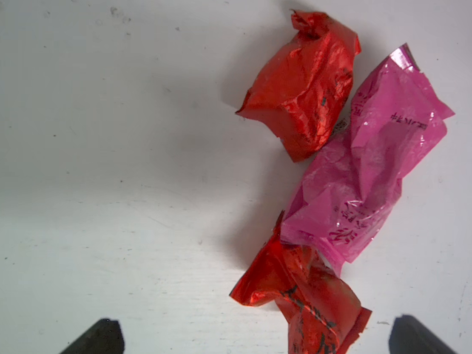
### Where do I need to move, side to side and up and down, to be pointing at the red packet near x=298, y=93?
The end effector points straight at the red packet near x=298, y=93 after shifting 2.1 centimeters right and 5.3 centimeters up.

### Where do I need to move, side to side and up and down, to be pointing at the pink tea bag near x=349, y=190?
The end effector points straight at the pink tea bag after shifting 4.9 centimeters right and 0.8 centimeters up.

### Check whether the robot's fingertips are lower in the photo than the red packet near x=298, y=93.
Yes.

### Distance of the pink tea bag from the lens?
The picture puts the pink tea bag at a depth of 15.6 centimeters.

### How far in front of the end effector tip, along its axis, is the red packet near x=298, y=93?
The axial distance from the jaws to the red packet near x=298, y=93 is 9.2 centimeters.

